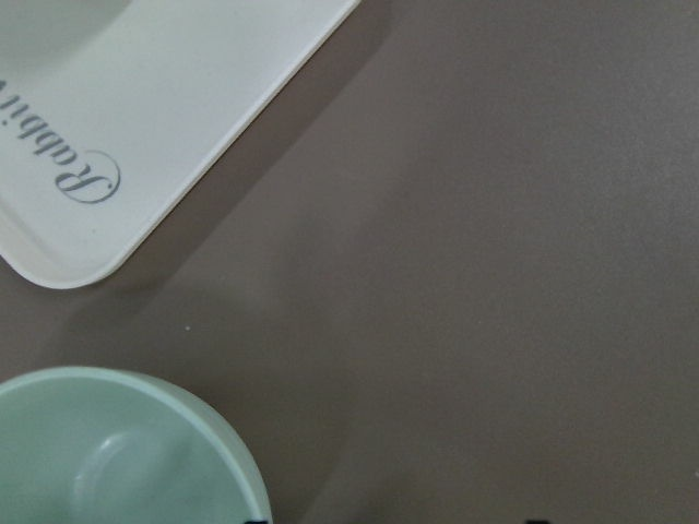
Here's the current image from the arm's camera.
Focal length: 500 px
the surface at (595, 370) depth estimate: 8.1 inches
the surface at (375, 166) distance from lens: 8.6 inches
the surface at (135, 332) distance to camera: 8.9 inches
